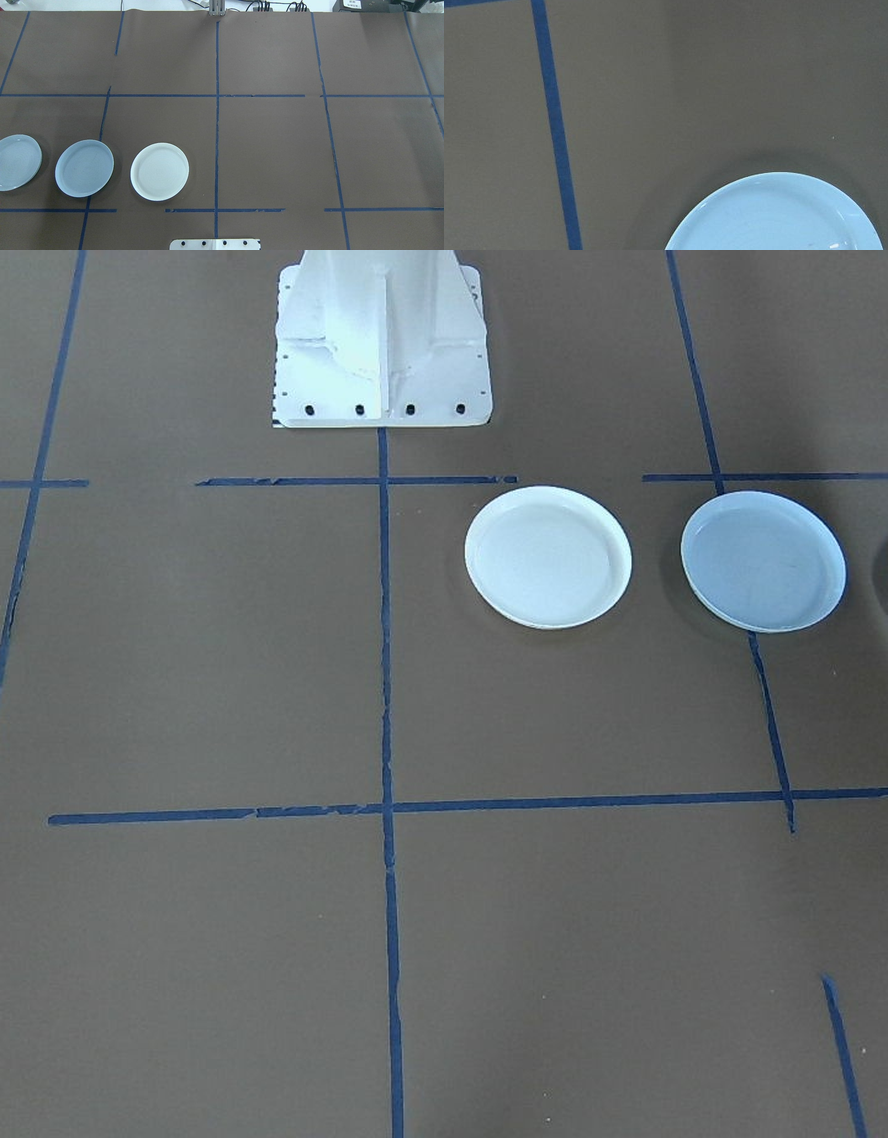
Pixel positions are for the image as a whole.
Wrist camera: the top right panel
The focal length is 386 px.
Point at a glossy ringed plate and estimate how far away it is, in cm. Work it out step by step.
Position in the image: (773, 234)
Opposite edges: (674, 232), (876, 232)
Size in the image = 876 - 674 = 202 px
Actual size ≈ 16.3 cm
Distance = focal length * actual size / size in the image = 386 * 16.3 / 202 = 31.1 cm
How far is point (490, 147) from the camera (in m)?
0.283
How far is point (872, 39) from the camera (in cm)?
31.5
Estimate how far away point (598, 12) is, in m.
0.291
